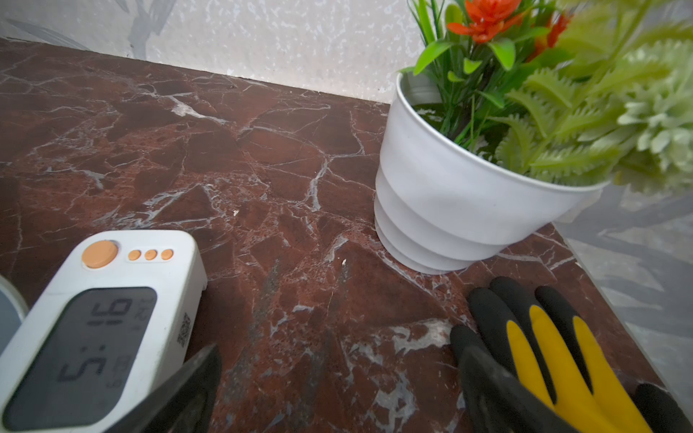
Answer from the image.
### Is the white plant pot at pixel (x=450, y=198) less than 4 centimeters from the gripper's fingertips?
No.

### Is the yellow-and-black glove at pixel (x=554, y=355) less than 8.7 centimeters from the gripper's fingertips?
No.

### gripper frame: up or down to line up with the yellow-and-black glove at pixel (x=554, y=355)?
Down.

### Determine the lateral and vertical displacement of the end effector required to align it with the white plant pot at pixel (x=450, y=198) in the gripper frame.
5.9 centimeters to the right; 3.7 centimeters up.

